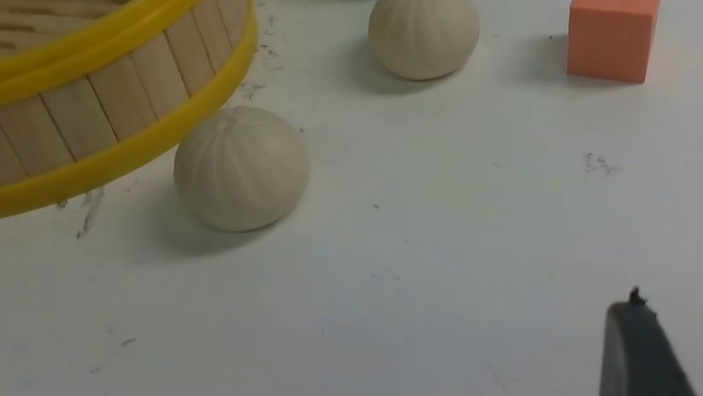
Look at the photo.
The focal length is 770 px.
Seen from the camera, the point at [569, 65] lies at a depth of 35 centimeters.
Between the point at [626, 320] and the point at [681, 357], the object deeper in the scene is the point at [681, 357].
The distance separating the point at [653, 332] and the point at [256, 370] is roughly 19 centimeters.
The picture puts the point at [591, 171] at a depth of 31 centimeters.
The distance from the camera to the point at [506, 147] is 33 centimeters.
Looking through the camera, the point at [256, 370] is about 27 centimeters away.
